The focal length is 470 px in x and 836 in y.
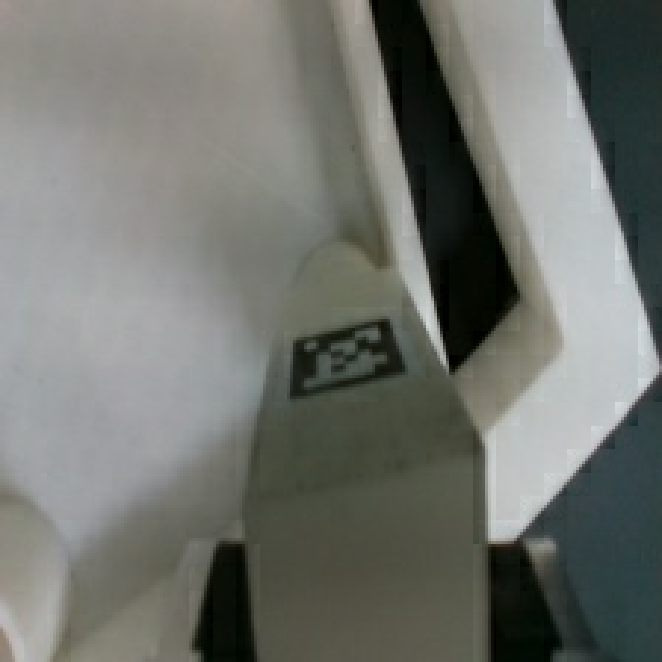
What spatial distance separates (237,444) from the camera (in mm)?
145

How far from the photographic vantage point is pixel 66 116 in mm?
131

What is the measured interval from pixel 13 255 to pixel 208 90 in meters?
0.064

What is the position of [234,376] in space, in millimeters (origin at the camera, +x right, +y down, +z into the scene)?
(-31, 9, 142)

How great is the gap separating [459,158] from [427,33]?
2.2cm

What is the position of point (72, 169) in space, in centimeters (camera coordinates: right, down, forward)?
(-7.5, -2.5, 13.4)

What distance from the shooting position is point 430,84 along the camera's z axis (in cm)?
13.1

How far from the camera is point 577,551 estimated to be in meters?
0.161

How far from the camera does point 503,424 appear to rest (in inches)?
4.85

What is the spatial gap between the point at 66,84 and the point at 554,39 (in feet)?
0.416

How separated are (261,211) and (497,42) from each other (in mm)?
65

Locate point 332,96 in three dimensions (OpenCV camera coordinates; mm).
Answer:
(-1, -36, 128)

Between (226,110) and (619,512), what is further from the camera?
(619,512)

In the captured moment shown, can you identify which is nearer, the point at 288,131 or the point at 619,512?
the point at 288,131

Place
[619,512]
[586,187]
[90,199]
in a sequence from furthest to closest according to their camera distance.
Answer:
[619,512] → [90,199] → [586,187]

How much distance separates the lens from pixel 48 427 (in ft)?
0.414

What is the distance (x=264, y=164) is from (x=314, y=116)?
1.7cm

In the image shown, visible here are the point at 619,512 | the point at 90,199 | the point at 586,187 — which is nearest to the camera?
the point at 586,187

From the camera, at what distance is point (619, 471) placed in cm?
15.7

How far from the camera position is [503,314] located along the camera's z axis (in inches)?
5.50

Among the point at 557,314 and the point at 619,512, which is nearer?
the point at 557,314

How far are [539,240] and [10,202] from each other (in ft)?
0.478

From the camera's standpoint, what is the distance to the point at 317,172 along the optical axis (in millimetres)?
121
